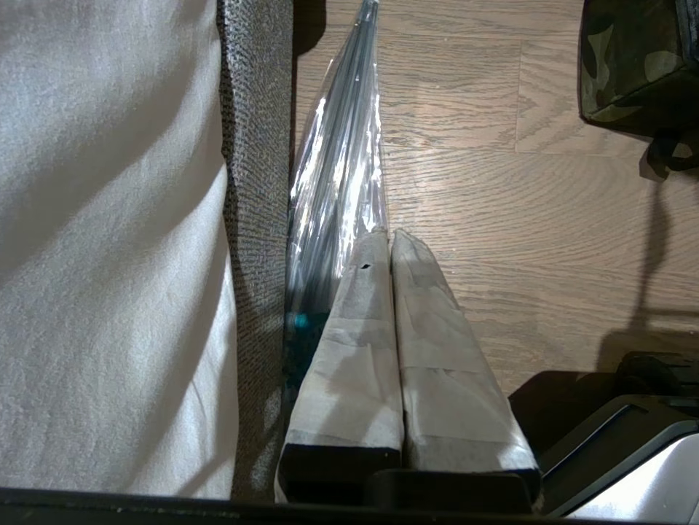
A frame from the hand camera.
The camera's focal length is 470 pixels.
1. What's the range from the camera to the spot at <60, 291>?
4.6in.
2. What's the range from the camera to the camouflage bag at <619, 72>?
19.2in.
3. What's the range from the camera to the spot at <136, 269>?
6.2in.
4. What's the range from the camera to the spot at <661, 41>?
16.8in.
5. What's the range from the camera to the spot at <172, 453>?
7.2in.
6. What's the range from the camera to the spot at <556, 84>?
22.2in.
